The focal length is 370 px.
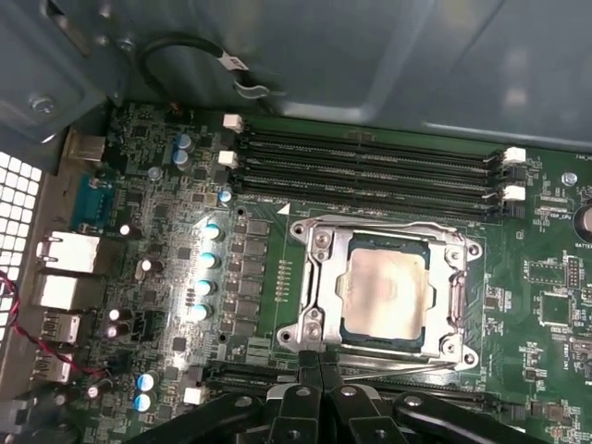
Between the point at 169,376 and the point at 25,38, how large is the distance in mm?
153

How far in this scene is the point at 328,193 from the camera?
197 mm

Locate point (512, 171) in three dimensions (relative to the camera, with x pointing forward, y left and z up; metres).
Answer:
(0.185, -0.111, 0.028)

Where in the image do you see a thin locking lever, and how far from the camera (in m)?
(407, 372), 0.183 m

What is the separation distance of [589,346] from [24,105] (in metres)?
0.28

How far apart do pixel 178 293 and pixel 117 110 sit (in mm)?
109

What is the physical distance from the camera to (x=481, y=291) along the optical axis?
0.19 m

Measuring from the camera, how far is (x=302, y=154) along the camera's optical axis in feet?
0.65

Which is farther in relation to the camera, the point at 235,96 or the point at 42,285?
the point at 235,96

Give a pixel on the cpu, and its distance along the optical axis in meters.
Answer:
(383, 286), 0.184 meters

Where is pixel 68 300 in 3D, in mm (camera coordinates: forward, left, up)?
(162, 100, -33)

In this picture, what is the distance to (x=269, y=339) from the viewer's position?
0.19 metres

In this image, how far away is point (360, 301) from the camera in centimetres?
18.3

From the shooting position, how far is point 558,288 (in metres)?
0.19

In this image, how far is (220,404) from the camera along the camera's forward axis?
10.3 centimetres

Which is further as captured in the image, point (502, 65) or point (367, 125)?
point (367, 125)

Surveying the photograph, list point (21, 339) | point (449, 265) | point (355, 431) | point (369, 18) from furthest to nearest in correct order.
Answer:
point (449, 265) > point (21, 339) > point (369, 18) > point (355, 431)

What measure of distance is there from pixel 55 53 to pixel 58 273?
0.303ft

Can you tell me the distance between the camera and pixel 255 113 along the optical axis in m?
0.21
